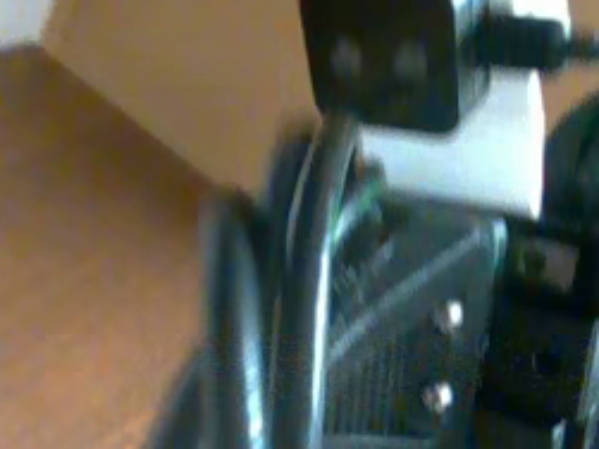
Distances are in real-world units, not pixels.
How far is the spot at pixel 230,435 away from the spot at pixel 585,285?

The distance is about 14.1 centimetres.

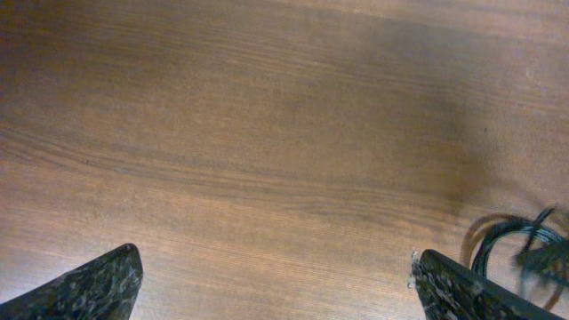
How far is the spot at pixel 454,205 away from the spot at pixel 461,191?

The distance is about 2.0 centimetres.

